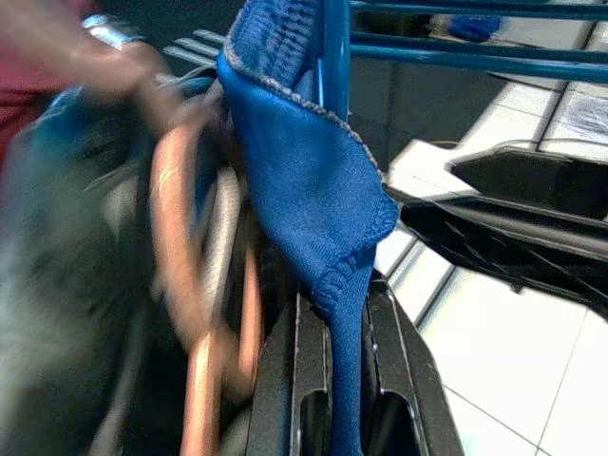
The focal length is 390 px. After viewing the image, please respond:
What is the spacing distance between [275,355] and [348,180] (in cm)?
4.1

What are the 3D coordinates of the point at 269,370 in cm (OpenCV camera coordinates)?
(-0.7, 2.5, 6.8)

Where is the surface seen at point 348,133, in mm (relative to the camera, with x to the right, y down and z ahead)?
(10, -22, 89)

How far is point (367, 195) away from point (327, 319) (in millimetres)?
29

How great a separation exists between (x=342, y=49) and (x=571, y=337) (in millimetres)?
1052

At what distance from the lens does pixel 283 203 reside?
88 mm

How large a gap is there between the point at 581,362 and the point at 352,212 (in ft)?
3.368

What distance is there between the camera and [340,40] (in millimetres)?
89

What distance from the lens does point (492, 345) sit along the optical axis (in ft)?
2.916

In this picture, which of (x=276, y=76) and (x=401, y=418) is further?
(x=276, y=76)

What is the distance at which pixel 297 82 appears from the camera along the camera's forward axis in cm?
9.2

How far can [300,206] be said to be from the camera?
0.088 m

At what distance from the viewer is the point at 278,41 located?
3.59 inches

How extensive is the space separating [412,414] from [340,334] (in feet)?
0.061

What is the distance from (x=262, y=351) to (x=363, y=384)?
20mm

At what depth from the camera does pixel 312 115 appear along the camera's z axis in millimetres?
88

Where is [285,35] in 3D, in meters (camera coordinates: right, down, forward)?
(-0.005, -0.045, 0.091)

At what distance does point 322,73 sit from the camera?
0.299 feet

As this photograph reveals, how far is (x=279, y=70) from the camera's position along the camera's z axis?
0.310 feet

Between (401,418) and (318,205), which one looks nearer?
(401,418)
